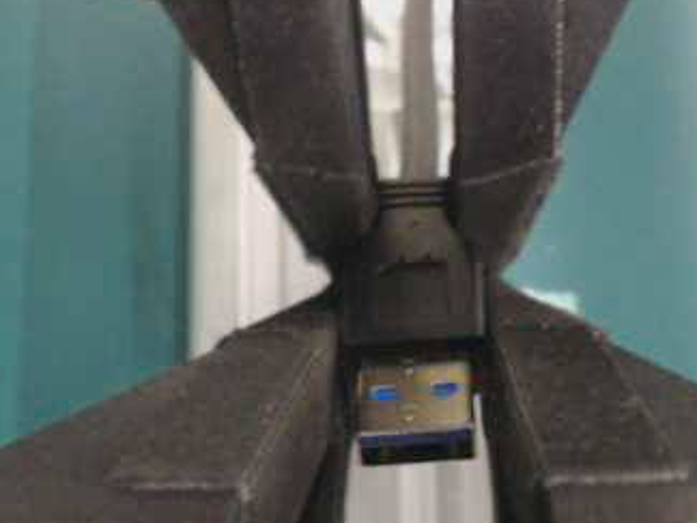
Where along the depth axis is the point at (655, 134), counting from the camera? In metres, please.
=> Around 0.292 m
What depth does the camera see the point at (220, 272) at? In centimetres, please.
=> Around 28.1 cm
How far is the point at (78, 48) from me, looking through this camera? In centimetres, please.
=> Around 31.9 cm
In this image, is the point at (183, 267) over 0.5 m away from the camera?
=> No
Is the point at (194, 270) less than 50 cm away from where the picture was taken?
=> Yes
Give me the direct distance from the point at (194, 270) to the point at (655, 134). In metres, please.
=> Around 0.102 m
